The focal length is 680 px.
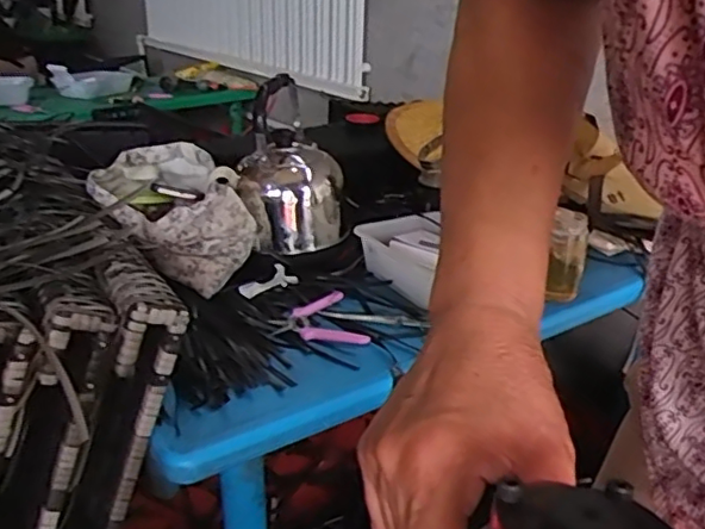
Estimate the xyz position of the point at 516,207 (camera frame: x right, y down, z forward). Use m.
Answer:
(0.077, -0.026, 0.315)

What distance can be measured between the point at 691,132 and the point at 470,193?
0.507ft

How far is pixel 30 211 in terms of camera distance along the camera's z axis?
0.911 metres

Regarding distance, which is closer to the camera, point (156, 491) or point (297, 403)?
point (297, 403)

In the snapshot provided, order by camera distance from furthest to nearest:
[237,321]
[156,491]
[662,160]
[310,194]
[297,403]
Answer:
1. [156,491]
2. [310,194]
3. [237,321]
4. [297,403]
5. [662,160]

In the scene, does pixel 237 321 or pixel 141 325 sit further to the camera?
pixel 237 321

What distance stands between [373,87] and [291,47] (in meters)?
0.515

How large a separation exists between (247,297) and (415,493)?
863 millimetres

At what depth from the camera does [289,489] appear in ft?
4.652

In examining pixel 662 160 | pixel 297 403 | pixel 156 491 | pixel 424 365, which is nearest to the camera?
pixel 662 160

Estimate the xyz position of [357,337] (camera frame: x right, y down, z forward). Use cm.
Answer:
(0.8, 10.7, 98.9)

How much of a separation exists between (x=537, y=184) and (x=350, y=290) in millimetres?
811

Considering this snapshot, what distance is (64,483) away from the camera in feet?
2.557

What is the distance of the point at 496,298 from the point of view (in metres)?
0.297

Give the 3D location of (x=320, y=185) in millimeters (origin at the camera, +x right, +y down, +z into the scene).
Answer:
(-55, -140, 1197)

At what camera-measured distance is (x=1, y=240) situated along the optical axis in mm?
828

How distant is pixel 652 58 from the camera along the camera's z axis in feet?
0.567

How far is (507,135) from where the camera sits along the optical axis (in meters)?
0.326

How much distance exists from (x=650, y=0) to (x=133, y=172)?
107.8cm

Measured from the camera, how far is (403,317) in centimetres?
103.8

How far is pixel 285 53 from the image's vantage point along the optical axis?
2.737m

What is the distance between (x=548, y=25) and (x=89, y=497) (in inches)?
33.90
